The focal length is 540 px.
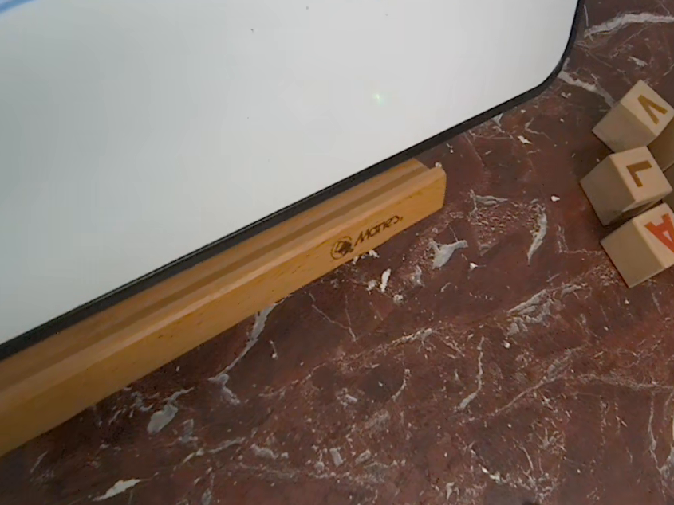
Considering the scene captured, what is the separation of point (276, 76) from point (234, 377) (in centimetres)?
12.6

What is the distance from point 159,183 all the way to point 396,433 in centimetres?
14.7

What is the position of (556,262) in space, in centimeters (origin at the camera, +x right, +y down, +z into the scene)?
(12.5, 0.5, 30.2)

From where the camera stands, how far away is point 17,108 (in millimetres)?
140

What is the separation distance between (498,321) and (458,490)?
81 millimetres

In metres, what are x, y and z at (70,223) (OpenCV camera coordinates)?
(-0.081, -0.009, 0.166)

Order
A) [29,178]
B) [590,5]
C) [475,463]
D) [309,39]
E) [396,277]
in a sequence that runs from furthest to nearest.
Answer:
1. [590,5]
2. [396,277]
3. [475,463]
4. [309,39]
5. [29,178]

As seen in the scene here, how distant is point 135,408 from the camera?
228 mm

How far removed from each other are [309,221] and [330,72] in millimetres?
55

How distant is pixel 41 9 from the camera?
0.131m

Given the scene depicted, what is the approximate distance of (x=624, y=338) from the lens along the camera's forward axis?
29.3cm

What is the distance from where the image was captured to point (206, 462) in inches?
8.89

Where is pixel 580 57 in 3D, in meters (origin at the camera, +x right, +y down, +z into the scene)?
(0.176, -0.132, 0.375)

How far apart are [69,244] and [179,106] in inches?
2.08

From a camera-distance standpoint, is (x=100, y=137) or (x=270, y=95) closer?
(x=100, y=137)

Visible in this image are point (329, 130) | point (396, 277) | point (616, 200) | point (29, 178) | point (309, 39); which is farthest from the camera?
point (616, 200)

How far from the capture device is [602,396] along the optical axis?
27.7 cm

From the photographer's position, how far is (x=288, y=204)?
0.215 meters

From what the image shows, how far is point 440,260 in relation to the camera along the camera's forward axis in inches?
11.24

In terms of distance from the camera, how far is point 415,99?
0.225m

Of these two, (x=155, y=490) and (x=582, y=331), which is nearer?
(x=155, y=490)

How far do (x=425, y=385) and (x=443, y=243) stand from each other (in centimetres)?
7.3

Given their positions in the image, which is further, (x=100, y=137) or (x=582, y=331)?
(x=582, y=331)
